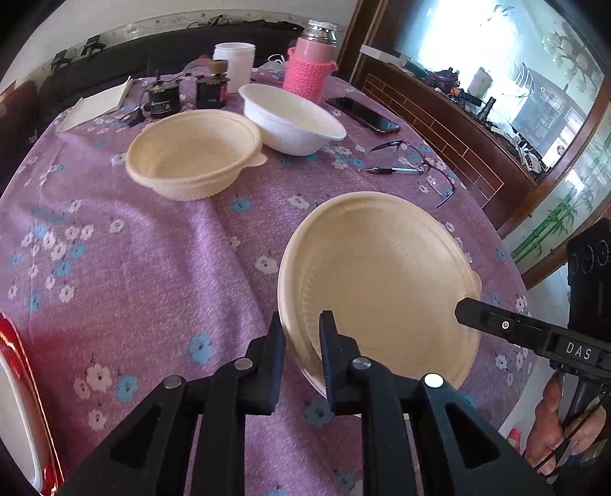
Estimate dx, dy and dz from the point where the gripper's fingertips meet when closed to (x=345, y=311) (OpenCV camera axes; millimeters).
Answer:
(28, 2, 22)

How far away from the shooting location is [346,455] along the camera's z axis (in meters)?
0.12

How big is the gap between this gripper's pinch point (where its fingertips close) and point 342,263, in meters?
0.05

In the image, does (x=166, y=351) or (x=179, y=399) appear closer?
(x=179, y=399)

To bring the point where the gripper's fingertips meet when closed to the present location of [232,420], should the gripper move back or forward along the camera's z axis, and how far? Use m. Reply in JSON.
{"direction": "back", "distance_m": 0.079}

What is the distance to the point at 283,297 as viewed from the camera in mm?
112

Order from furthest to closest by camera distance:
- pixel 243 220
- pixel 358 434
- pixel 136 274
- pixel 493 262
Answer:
pixel 493 262
pixel 243 220
pixel 136 274
pixel 358 434

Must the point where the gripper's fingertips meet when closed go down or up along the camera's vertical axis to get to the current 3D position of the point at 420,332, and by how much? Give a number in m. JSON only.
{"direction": "down", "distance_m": 0.021}

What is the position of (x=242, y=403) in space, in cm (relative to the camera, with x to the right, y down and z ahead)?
(-2.0, 4.8, 6.4)

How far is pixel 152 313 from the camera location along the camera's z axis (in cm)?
15.3

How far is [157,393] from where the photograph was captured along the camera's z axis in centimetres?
5.6

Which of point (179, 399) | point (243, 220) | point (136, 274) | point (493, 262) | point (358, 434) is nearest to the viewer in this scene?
point (179, 399)

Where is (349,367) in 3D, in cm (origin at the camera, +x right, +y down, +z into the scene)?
(1.6, 3.9, 7.5)

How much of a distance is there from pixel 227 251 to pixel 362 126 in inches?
14.74

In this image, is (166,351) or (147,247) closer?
(166,351)

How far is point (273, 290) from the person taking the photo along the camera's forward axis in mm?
191

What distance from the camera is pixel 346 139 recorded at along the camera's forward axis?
35.2cm

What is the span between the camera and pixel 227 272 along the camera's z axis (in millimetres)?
176

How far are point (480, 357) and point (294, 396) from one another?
223 mm

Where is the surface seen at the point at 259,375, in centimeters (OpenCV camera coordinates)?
(-1.6, 4.2, 7.5)

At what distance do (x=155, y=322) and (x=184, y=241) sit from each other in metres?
0.08

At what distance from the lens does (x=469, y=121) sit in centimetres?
65.4

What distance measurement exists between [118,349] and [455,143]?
3.761 feet

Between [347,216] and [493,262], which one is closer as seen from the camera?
[347,216]

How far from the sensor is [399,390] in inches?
2.60

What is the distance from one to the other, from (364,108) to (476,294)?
1.522ft

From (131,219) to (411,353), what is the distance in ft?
0.91
